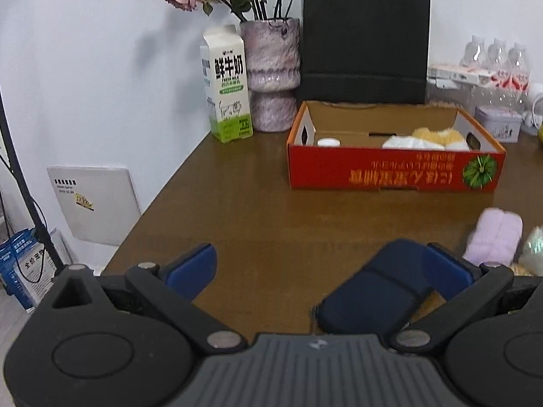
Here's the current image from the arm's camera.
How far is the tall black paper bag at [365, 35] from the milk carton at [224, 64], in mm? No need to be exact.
276 millimeters

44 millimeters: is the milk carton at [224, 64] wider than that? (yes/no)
yes

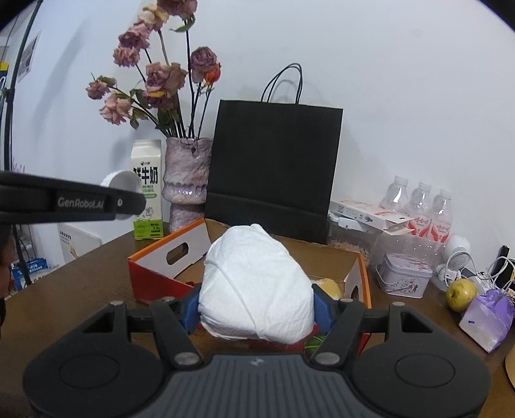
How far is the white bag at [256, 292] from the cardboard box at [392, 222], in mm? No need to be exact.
334 millimeters

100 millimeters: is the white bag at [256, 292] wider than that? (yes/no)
no

